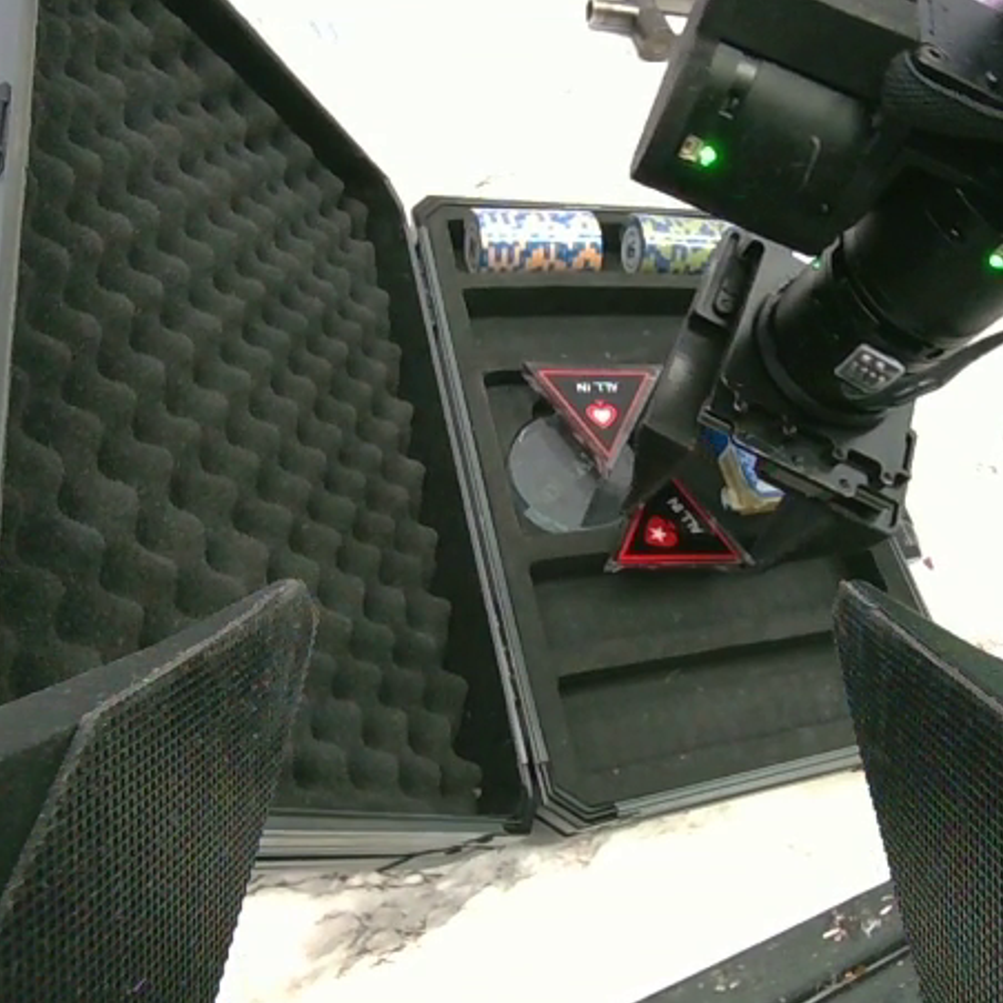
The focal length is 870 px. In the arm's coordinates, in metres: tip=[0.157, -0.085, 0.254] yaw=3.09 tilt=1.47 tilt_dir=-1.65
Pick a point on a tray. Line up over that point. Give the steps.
Tray: at (715, 680)
Where the gripper would land: (450, 812)
Gap right in the image ≈ 0.119 m
Gap up in the image ≈ 0.080 m
Image right, in the arm's axes = (cos(yaw), sin(yaw)) = (cos(3.09), sin(3.09)) = (-0.999, 0.052)
Image up, in the arm's axes = (-sin(yaw), cos(yaw)) = (-0.052, -0.999)
Move = gap right × image right + gap up × image up = 0.119 × (-0.999, 0.052) + 0.080 × (-0.052, -0.999) = (-0.123, -0.074) m
Goal = tip + move = (0.157, -0.085) + (-0.123, -0.074) = (0.034, -0.159) m
Length of the move = √((-0.123)² + (-0.074)²) = 0.144 m
Lined up to begin with (within 0.02 m)? 0.144 ≥ 0.02, so no
